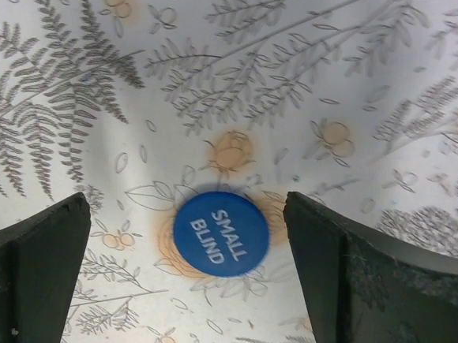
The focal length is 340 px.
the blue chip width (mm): 48
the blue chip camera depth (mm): 170
